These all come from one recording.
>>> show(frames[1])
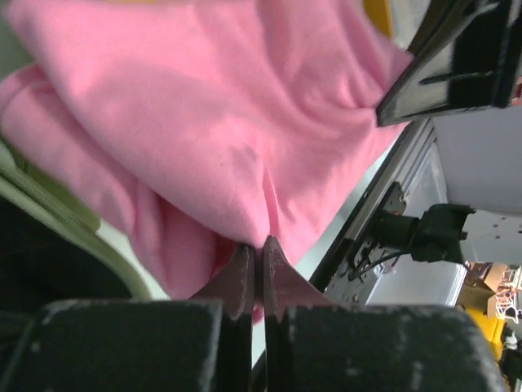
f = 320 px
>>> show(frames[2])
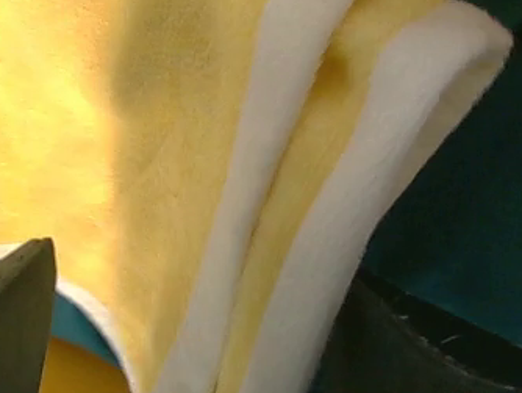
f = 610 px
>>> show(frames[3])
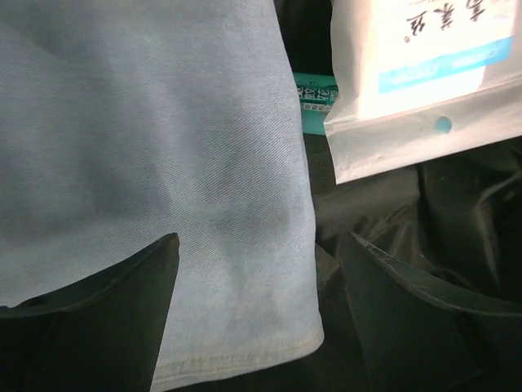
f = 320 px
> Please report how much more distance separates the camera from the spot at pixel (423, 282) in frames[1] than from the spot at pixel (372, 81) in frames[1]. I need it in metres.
0.535 meters
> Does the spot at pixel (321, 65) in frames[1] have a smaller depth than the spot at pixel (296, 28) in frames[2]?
no
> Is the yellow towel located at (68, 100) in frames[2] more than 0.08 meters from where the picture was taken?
yes
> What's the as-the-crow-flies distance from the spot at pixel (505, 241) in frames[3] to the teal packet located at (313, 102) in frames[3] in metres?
0.169 meters
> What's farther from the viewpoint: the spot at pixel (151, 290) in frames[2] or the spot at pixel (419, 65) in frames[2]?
the spot at pixel (151, 290) in frames[2]
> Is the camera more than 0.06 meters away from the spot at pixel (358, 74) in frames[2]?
yes
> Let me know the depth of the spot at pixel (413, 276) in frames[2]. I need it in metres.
0.158 meters
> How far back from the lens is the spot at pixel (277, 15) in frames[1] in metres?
0.196 meters
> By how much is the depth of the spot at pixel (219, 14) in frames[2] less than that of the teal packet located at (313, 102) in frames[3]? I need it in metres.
0.038 meters
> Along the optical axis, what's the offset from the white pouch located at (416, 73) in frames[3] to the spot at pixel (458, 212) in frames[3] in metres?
0.059 meters
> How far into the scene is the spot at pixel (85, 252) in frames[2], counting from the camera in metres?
0.196 meters
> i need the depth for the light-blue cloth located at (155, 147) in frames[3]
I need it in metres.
0.159 meters
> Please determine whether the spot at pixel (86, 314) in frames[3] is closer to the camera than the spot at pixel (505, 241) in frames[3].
yes
